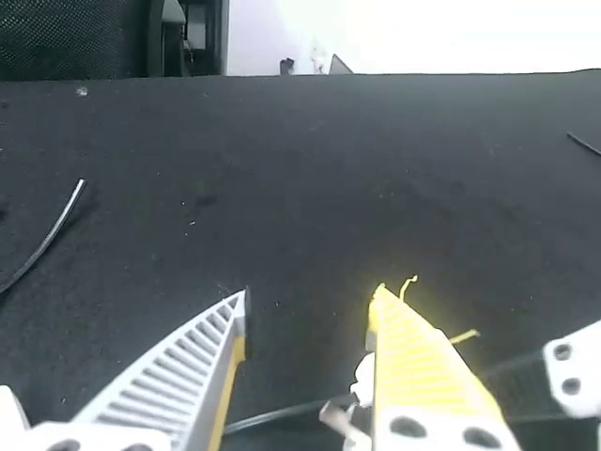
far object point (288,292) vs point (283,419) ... point (288,292)
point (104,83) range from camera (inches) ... 16
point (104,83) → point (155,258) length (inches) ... 9
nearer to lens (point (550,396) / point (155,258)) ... point (550,396)
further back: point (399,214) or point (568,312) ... point (399,214)
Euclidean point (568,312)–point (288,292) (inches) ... 7
